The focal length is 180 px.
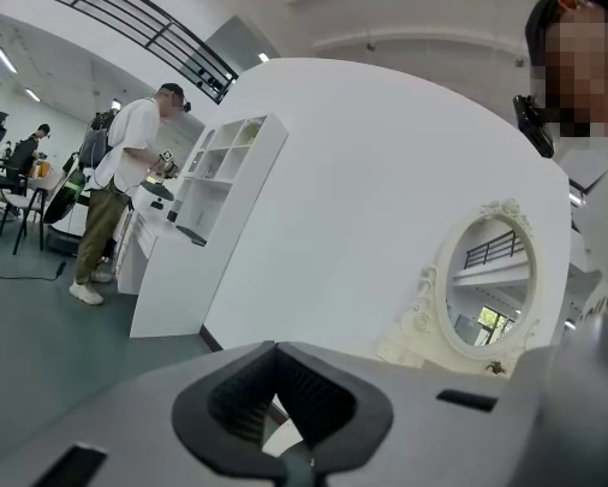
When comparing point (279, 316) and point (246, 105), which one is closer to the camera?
point (279, 316)

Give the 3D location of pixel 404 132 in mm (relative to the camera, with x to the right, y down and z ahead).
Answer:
(631, -675, 986)

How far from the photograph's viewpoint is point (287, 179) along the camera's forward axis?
1293mm

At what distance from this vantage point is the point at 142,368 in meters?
0.64

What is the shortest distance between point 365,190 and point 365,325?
70.5 centimetres

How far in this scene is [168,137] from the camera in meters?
3.25

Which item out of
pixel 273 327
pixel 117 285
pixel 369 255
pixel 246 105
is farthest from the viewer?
pixel 246 105

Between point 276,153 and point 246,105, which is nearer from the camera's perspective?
point 276,153

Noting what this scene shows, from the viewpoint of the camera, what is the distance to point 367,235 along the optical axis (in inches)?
36.61

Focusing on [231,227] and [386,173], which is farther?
[231,227]

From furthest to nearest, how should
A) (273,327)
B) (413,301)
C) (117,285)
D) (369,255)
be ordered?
(117,285)
(273,327)
(369,255)
(413,301)

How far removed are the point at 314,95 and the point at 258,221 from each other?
131.2cm

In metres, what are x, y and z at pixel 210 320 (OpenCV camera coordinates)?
(-0.734, 0.621, 1.251)

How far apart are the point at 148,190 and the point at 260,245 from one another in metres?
1.64

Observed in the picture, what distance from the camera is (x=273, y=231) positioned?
3.991ft

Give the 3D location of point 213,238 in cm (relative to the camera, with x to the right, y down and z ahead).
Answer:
(-63.0, -3.9, 116.4)

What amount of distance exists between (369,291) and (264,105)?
2.20m

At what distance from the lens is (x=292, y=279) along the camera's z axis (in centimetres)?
104.6

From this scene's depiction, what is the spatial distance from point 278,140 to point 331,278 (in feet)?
3.85

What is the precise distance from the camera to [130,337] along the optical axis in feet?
2.52

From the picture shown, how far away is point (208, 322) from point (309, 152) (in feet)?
5.09

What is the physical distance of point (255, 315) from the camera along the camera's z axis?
108.9cm

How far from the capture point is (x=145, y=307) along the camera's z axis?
842 mm
